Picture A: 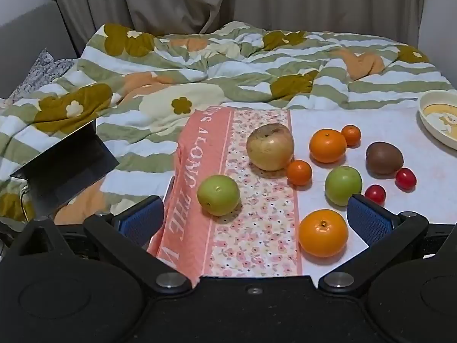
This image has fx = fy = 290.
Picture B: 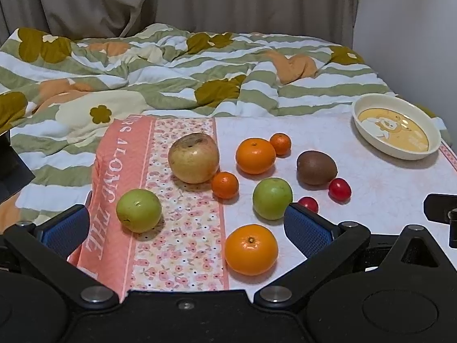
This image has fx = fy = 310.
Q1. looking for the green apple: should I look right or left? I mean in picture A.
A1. right

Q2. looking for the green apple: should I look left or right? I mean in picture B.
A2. left

